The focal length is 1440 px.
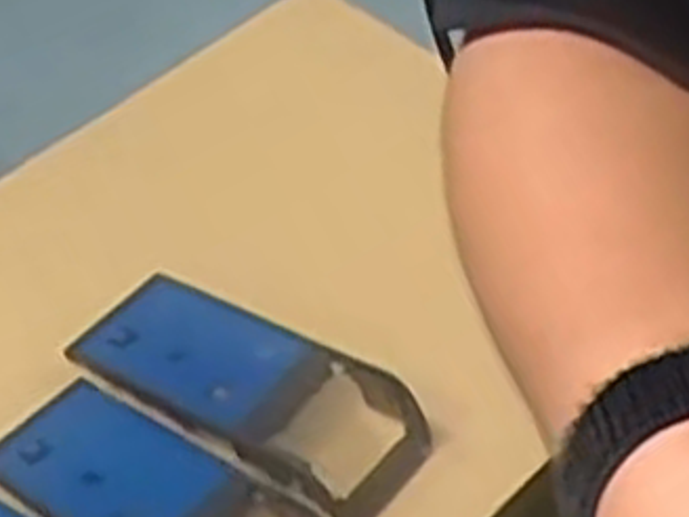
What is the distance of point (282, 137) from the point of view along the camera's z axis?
1.09 meters

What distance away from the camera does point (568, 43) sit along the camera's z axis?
364mm

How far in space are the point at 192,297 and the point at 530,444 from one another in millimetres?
226

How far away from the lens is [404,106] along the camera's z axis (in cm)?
111.3

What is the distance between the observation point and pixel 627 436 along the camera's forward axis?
0.25m

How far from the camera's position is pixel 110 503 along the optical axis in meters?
0.79

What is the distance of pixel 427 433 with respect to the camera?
814 millimetres

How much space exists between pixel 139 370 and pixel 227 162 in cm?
27.5

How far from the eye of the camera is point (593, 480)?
0.26 metres

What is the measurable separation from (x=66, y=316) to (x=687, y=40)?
0.70 meters

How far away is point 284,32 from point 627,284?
2.703 feet

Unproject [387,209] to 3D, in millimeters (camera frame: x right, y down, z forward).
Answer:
(34, -38, 1133)

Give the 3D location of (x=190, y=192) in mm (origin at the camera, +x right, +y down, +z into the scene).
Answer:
(-112, -49, 1099)

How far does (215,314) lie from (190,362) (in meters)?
0.03

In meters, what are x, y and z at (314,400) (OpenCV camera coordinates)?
(-0.017, 0.081, 0.830)

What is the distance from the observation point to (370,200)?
3.697 ft

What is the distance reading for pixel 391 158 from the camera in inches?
43.75
